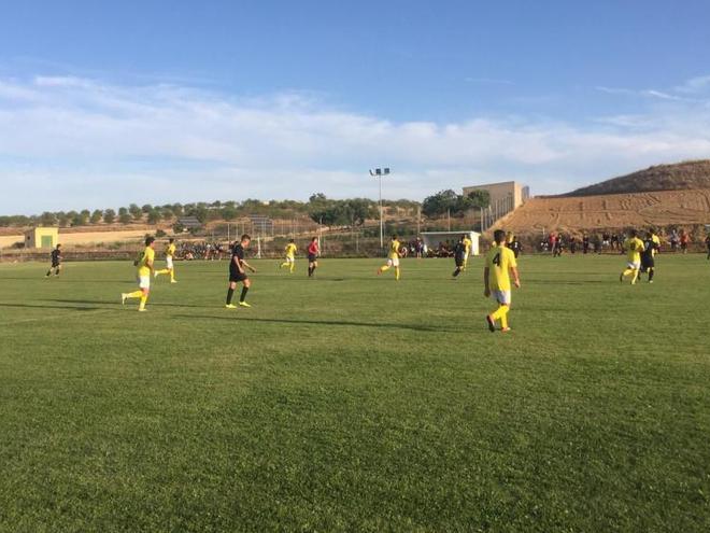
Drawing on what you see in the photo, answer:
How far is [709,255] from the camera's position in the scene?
3930 cm

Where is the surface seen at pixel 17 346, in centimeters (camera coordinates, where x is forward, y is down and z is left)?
(1074, 132, 560)

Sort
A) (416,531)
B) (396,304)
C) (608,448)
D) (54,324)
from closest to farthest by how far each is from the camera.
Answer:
(416,531) < (608,448) < (54,324) < (396,304)

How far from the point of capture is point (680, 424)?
577 centimetres

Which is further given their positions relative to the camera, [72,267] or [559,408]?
[72,267]

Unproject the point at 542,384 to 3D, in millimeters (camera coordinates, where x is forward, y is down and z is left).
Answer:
(7318, 1307, -2068)

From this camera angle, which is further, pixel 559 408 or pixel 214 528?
pixel 559 408

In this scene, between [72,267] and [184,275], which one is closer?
[184,275]

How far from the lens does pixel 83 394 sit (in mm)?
7240

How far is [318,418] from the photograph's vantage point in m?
6.12

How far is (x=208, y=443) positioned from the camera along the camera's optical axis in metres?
5.48

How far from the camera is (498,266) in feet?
37.6

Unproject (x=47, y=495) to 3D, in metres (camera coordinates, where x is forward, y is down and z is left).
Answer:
(4.46, 1.58, 2.11)

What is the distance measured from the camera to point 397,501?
169 inches

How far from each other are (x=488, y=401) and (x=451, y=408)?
1.58 ft

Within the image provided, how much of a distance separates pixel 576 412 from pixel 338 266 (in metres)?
33.7

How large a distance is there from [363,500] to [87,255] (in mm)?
68407

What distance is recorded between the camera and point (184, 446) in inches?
213

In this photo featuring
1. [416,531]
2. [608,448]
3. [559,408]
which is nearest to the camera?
[416,531]

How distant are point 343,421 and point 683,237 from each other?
51.6 meters

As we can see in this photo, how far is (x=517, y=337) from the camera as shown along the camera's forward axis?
10.7m

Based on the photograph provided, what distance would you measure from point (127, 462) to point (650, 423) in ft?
14.5

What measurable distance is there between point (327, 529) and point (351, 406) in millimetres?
2599
